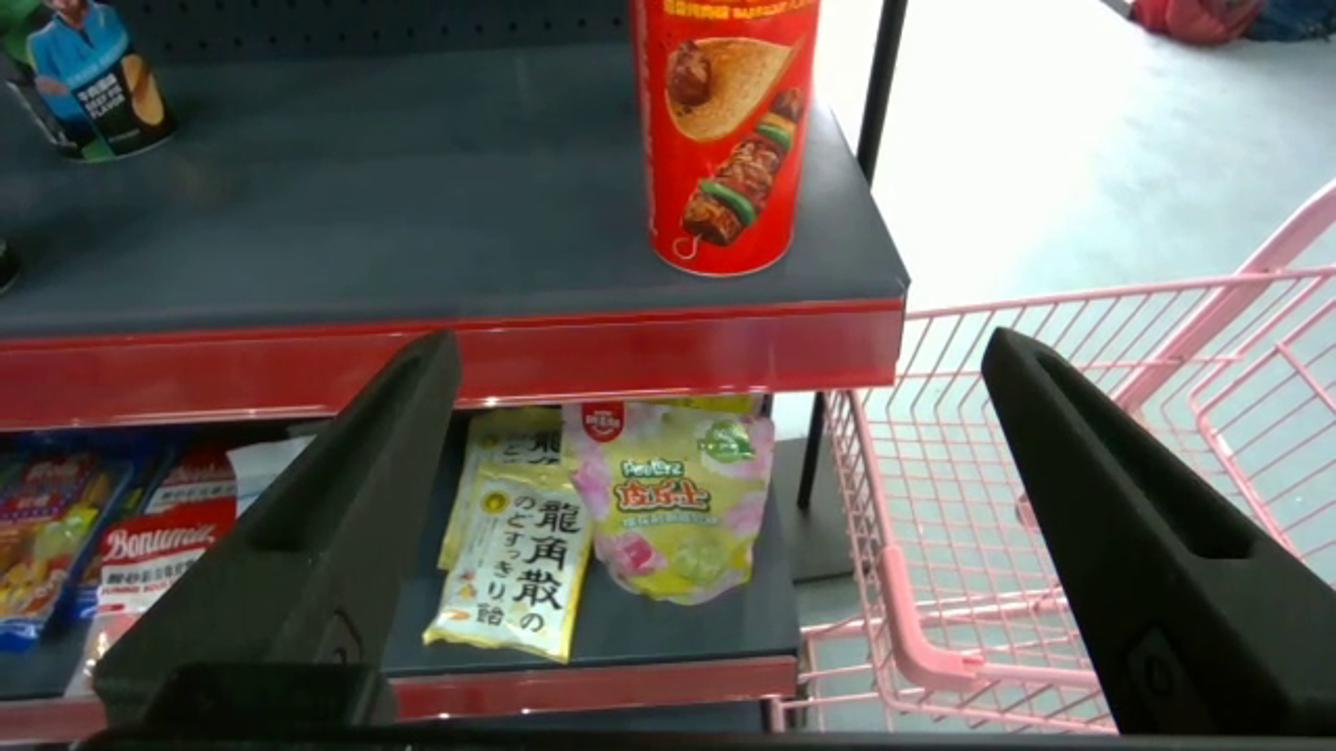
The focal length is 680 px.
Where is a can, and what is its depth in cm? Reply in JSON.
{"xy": [725, 51], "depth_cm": 22.6}
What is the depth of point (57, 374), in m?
0.282
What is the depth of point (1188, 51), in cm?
254.6
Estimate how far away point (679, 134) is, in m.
0.252
